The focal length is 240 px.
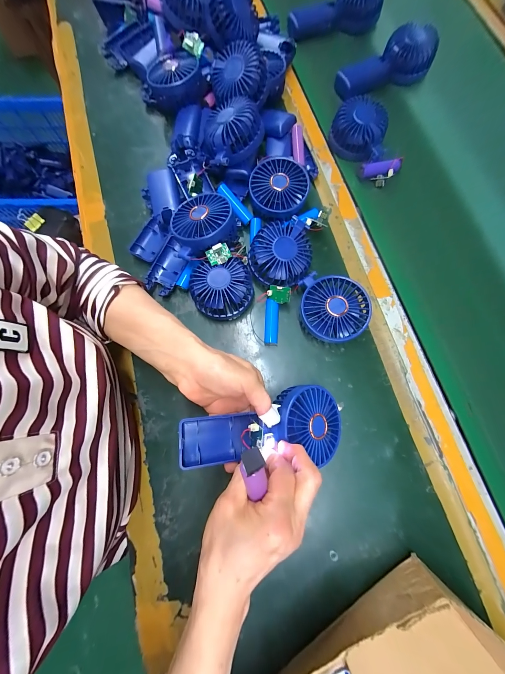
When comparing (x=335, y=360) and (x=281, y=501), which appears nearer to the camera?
(x=281, y=501)

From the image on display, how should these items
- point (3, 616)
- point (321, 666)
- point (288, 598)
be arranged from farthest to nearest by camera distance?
point (288, 598) > point (321, 666) > point (3, 616)

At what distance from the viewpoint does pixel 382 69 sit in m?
0.45

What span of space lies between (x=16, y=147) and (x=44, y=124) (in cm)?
20.0

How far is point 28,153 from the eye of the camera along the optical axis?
109.8 centimetres

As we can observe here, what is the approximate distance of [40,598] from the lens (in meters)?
0.17

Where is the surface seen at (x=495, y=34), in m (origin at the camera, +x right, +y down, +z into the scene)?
(0.489, -0.609, 0.492)

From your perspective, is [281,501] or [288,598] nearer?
[281,501]

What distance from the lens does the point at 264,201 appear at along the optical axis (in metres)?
0.37

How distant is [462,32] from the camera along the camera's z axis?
528 millimetres

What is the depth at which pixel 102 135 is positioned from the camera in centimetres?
45.5

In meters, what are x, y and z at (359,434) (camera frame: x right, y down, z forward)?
(0.137, 0.125, 0.313)

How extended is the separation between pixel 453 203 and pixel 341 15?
44.3 cm

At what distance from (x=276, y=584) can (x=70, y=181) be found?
5.065 ft

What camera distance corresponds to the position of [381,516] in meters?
0.29

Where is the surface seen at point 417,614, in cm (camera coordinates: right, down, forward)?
(15.0, 25.3, 22.3)

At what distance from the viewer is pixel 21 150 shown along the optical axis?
3.643 ft

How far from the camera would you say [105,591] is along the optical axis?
37.04 inches

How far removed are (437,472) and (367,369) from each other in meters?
0.14

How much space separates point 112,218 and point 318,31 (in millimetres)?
555

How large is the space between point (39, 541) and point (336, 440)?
10.83 inches

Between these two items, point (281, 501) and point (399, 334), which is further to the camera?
point (399, 334)

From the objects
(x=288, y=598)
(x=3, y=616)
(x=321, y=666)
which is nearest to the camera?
(x=3, y=616)
